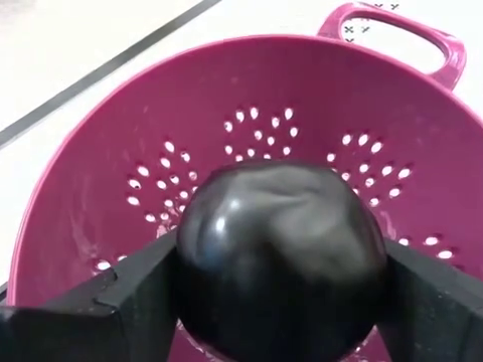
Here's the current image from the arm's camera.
Along the image's vertical axis, the purple perforated colander is displaced from the dark wrinkled ball in this direction: up.
Pushing the purple perforated colander to the dark wrinkled ball moves it, in depth from the camera, closer
